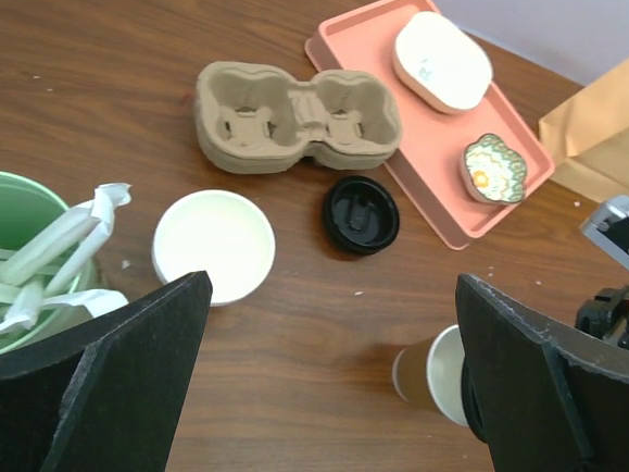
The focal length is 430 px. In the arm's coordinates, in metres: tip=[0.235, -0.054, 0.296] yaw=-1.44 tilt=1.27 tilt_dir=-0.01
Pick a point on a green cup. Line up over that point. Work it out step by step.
Green cup: at (22, 222)
Spot straight below the gripper: (220, 351)
Offset right in the image ~ -0.147 m
Offset up in the image ~ 0.066 m
Image right, in the arm's axes = (cos(yaw), sin(yaw)) = (cos(-1.44), sin(-1.44)) = (0.130, -0.991)
Image up, in the arm's axes = (-sin(yaw), cos(yaw)) = (0.991, 0.130)
Move = offset right * image right + offset up * image up = -0.147 * (0.130, -0.991) + 0.066 * (0.991, 0.130) = (0.046, 0.154) m
Goal = tip + move = (0.235, -0.054) + (0.046, 0.154) = (0.281, 0.100) m
Distance to move = sqrt(0.046**2 + 0.154**2) = 0.161 m
Lined up before moving (within 0.02 m)? 0.161 >= 0.02, so no
